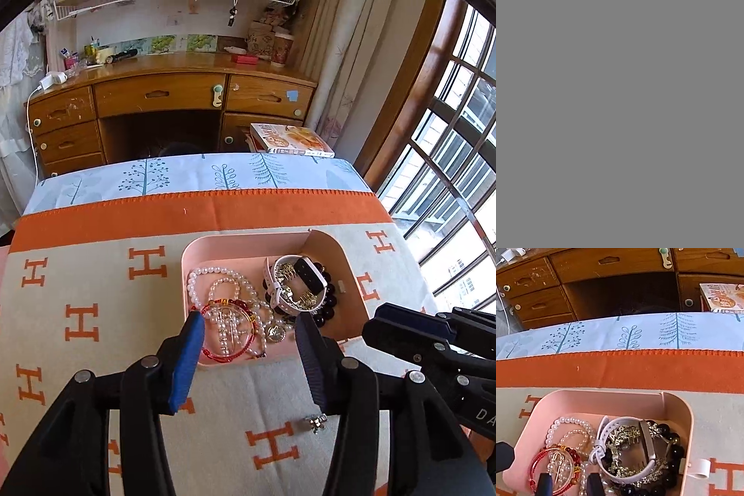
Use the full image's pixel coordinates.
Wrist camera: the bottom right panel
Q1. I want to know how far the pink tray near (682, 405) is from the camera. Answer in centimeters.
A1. 22.1 centimeters.

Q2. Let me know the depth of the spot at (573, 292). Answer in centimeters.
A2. It's about 105.4 centimeters away.

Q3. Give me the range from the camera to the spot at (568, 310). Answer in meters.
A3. About 1.092 meters.

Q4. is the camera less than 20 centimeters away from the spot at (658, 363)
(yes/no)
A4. no

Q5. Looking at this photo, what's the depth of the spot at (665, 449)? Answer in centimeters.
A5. 22.1 centimeters or so.

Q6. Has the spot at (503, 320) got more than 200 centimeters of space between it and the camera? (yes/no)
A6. no

